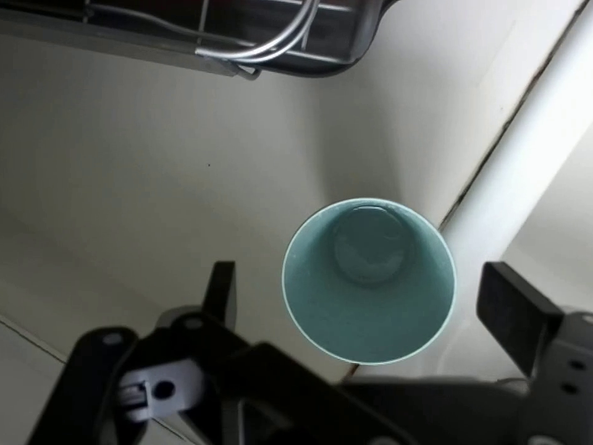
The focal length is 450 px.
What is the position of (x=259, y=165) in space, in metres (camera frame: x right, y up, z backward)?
(-0.030, 0.046, -0.362)

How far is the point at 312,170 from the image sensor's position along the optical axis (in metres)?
0.355

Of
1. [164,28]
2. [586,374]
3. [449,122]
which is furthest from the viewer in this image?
[449,122]

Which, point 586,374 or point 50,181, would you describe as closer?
point 586,374

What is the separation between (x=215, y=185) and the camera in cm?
37.0

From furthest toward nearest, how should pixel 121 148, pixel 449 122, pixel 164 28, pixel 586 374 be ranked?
pixel 121 148
pixel 449 122
pixel 164 28
pixel 586 374

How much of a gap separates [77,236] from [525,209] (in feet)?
1.208

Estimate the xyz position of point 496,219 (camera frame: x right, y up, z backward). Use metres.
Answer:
(0.142, 0.002, -0.332)

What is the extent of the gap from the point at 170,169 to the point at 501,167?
0.254 m

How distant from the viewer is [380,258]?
35.1cm

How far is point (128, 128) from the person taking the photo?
377mm

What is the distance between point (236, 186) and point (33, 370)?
0.201 metres

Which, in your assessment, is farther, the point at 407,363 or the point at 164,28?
the point at 407,363

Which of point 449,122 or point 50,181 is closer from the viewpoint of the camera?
point 449,122

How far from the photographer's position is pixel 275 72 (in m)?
0.322

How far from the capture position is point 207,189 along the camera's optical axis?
0.372 meters

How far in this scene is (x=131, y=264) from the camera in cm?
39.7

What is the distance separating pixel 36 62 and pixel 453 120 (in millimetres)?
348

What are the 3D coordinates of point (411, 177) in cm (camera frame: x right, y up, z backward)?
(8.5, 3.3, -34.3)

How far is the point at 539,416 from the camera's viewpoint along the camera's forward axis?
0.077 meters

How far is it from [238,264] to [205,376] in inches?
10.94

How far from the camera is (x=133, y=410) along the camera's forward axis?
0.105 metres

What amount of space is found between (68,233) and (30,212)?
0.043m
